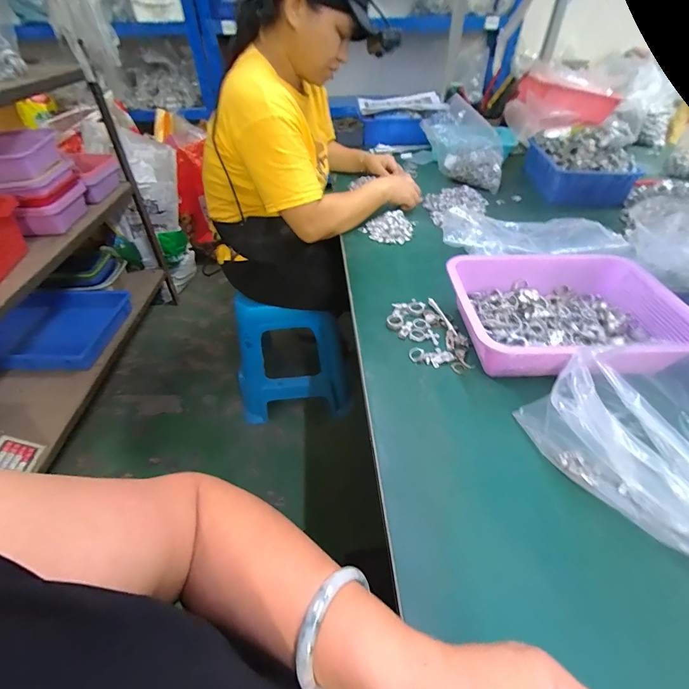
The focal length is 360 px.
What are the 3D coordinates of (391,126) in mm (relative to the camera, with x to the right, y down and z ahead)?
(165, -769, 1259)

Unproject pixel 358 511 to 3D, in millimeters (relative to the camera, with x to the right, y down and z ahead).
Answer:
(43, 525, 1120)

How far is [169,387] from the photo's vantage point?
1448 millimetres

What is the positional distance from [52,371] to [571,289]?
1.51m

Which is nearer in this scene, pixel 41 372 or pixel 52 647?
pixel 52 647

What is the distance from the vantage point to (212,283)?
1.97 metres

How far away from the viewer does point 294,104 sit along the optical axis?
0.70 meters

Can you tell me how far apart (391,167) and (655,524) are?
0.95m

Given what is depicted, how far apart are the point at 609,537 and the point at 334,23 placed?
0.92 meters

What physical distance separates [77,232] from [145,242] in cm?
56.9

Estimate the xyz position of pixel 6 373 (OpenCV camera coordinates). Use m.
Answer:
(-1.115, 0.095, 1.175)

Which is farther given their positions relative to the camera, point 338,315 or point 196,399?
point 196,399

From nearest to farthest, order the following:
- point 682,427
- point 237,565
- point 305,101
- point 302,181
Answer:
point 237,565
point 682,427
point 302,181
point 305,101

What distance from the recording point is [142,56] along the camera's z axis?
6.806 ft

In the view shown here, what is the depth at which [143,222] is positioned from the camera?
1.52 m

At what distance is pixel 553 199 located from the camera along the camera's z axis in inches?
35.80

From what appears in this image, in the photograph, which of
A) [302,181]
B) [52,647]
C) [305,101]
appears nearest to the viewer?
[52,647]

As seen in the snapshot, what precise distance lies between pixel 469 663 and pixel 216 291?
1989 mm

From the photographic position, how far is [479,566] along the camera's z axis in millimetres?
406

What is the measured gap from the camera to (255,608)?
0.23 meters

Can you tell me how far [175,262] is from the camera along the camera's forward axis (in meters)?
1.71

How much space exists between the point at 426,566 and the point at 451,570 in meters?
0.03
